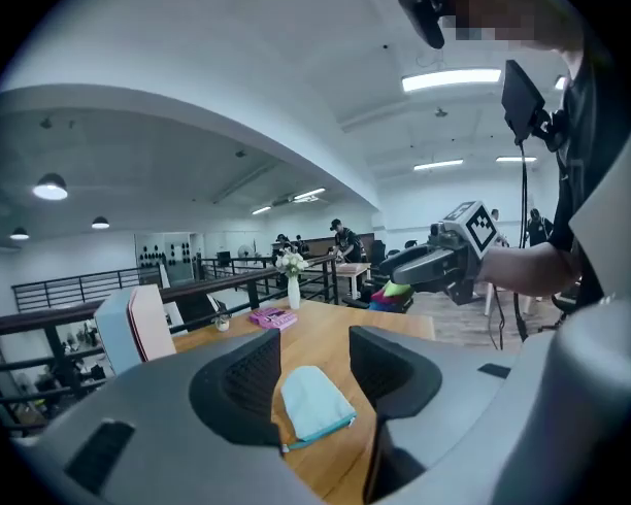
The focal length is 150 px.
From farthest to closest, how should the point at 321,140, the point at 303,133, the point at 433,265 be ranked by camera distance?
the point at 321,140 > the point at 303,133 > the point at 433,265

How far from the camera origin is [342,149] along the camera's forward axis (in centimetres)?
259.6

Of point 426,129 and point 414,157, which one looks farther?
point 414,157

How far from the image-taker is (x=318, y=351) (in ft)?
1.74

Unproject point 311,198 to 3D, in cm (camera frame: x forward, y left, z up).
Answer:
(512.1, 11.9, 184.7)

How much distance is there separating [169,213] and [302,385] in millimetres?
6116

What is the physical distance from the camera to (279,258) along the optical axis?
35.88 inches

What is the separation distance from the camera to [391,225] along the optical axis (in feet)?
15.36

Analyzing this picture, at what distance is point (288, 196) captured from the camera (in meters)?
5.30

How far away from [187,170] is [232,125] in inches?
138.82

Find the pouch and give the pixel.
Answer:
(314, 403)

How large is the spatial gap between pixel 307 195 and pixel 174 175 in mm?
3923

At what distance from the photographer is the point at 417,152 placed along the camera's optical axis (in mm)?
3296

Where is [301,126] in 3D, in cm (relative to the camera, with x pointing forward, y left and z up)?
(158.3, 16.2, 154.2)

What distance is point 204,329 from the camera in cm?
65.6

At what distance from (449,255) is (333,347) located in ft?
1.75

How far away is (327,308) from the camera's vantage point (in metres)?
0.94

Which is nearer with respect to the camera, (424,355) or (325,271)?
(424,355)
